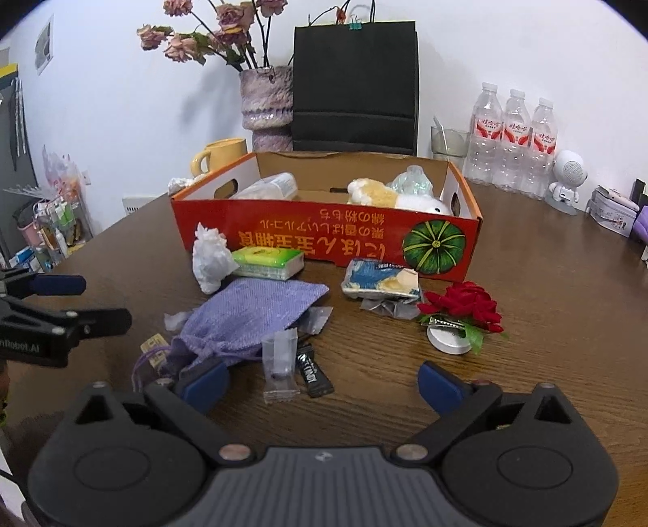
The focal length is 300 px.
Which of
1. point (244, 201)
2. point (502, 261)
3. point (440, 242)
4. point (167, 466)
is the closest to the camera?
point (167, 466)

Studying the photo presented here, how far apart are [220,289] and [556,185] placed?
2.218 ft

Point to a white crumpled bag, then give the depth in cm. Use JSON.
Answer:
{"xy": [211, 260], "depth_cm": 25.4}

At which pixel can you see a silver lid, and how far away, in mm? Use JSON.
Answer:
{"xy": [449, 342], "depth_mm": 212}

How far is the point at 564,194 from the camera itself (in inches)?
18.43

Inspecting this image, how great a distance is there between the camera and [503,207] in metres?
0.460

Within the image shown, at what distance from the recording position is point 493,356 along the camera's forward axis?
0.688ft

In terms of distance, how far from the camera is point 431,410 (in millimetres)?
179

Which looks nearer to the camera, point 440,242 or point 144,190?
point 440,242

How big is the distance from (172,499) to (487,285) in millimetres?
315

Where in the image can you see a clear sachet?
(280, 365)

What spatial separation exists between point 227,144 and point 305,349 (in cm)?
58.9

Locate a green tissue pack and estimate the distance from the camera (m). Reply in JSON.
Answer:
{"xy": [269, 264], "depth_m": 0.265}

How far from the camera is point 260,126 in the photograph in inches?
23.33

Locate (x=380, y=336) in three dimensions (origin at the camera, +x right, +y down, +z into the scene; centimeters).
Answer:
(4.4, 3.4, 23.4)

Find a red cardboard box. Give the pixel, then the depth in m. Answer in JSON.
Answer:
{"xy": [324, 239], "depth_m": 0.291}

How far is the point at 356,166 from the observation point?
453 millimetres

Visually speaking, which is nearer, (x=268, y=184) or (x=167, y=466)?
(x=167, y=466)

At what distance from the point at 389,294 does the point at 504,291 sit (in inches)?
5.35

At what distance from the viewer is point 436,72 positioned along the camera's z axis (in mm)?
487

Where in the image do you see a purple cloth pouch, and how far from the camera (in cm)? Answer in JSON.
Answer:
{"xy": [251, 320], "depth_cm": 21.8}

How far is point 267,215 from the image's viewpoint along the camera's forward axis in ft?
0.949

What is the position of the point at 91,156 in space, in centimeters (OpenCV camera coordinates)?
(-118.3, -69.2, 107.7)
